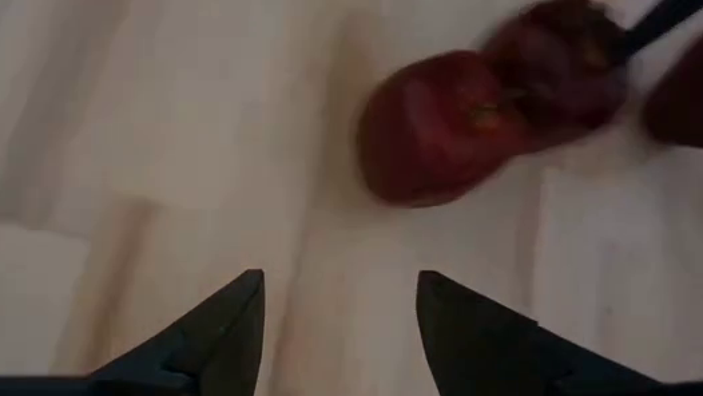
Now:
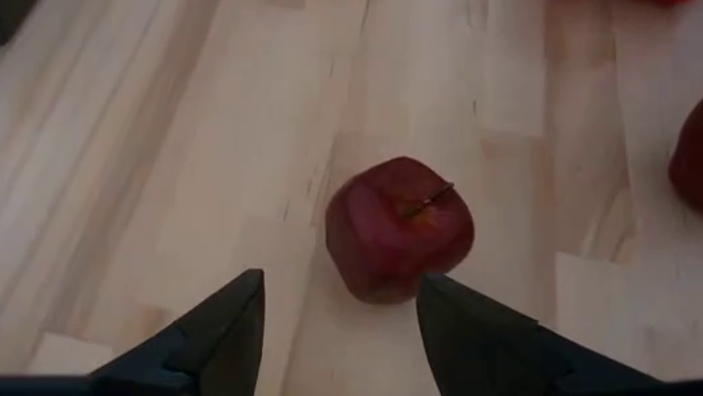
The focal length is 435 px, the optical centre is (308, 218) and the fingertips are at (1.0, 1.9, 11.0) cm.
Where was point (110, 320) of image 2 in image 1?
[81, 211]
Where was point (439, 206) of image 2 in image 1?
[499, 114]
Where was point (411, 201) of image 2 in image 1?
[471, 103]
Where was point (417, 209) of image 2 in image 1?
[475, 112]
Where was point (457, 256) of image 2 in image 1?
[501, 166]
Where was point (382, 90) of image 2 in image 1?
out of view
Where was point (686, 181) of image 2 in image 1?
[661, 115]
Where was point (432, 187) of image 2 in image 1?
[491, 92]
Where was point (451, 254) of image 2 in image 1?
[498, 165]
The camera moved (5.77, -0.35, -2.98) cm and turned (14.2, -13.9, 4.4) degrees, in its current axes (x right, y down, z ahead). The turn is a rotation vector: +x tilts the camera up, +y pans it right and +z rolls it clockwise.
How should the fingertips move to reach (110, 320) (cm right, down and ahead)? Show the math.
Same point in image 1: (81, 211)
Lens distortion: small
Without the rotation = (81, 211) rotated by (-14.2, 13.9, -4.4) degrees = (202, 330)
Parallax in x = 202 - 110 = 92 px
Pixels from centre = 202 - 308 = -106 px
Depth = (focal length * move right - pixels from centre * move ahead) / parallax = (435 * 5.77 - (-106) * (-2.98)) / 92 = (2509.95 - 315.88) / 92 = 2194.07 / 92 = 23.8 cm
Right of the camera = (x - centre x) * depth / focal length = (110 - 308) * 23.8 / 435 = -10.8 cm
Down from the camera = (y - centre y) * depth / focal length = (320 - 218) * 23.8 / 435 = 5.6 cm
From the fingertips = (right, down, depth) - fingertips = (-10.8, 5.6, 23.8) - (1.0, 1.9, 11.0) = (-11.8, 3.7, 12.8) cm
If I closed now, would that point be between the fingertips? no
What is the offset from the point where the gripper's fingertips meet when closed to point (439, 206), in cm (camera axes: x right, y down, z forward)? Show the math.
Same point in image 1: (499, 114)
Lens distortion: small
Without the rotation = (499, 114) rotated by (-14.2, 13.9, -4.4) degrees = (627, 197)
Parallax in x = 627 - 439 = 188 px
Pixels from centre = 627 - 308 = 319 px
Depth = (focal length * move right - pixels from centre * move ahead) / parallax = (435 * 5.77 - 319 * (-2.98)) / 188 = (2509.95 - (-950.62)) / 188 = 3460.57 / 188 = 18.4 cm
Right of the camera = (x - centre x) * depth / focal length = (439 - 308) * 18.4 / 435 = 5.5 cm
Down from the camera = (y - centre y) * depth / focal length = (206 - 218) * 18.4 / 435 = -0.5 cm
From the fingertips = (right, down, depth) - fingertips = (5.5, -0.5, 18.4) - (1.0, 1.9, 11.0) = (4.5, -2.4, 7.4) cm
If I closed now, would that point be between the fingertips? no
